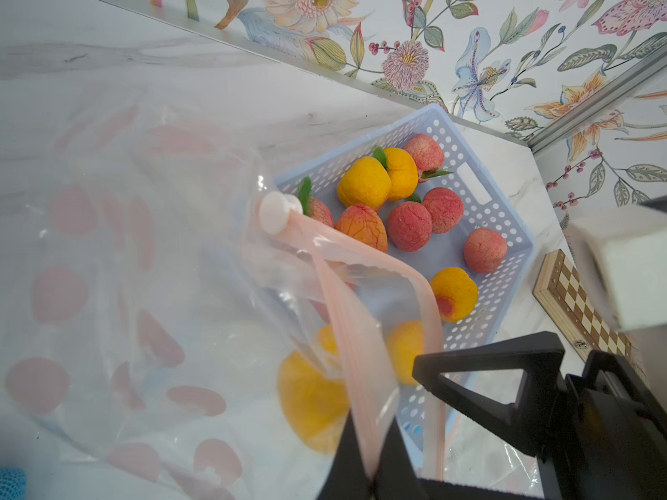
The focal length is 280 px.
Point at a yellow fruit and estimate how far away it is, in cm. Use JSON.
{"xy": [364, 186], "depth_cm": 31.4}
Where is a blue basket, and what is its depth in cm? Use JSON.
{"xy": [489, 212], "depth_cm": 42.8}
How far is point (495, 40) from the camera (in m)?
0.499
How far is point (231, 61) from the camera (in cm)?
35.5
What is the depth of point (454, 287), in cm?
33.6
